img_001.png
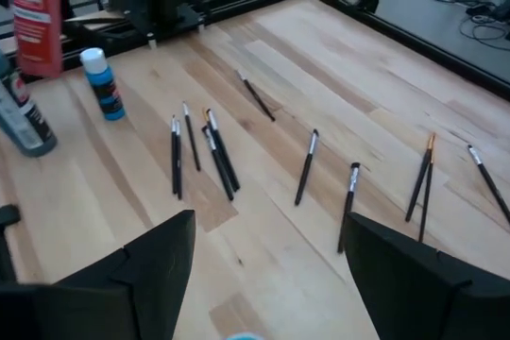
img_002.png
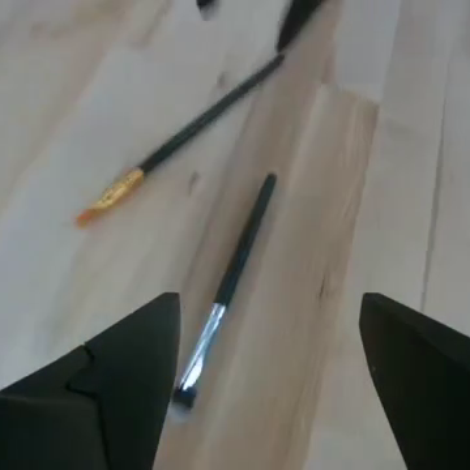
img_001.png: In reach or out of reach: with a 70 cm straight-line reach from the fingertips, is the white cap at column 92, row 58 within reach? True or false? True
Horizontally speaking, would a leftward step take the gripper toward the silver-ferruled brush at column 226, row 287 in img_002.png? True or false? True
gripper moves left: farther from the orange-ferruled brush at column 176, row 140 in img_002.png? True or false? False
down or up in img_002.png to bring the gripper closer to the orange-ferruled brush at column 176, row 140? up
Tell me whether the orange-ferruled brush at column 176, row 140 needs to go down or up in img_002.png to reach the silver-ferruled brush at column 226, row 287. down
